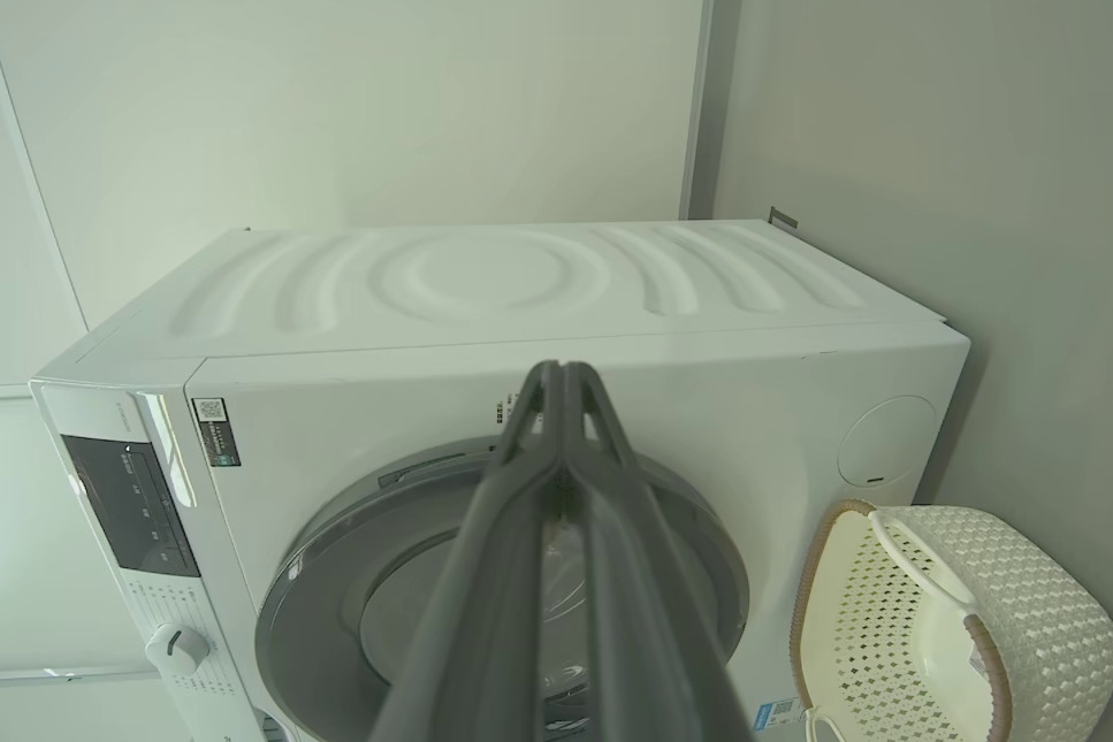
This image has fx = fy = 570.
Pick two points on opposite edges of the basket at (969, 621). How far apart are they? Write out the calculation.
Actual size ≈ 27.0 cm
Edges: (793, 621), (1110, 621)
Size in the image = 1110 − 793 = 317 px
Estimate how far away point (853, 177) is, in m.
0.70
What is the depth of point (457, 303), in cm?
55.0
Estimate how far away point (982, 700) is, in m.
0.51
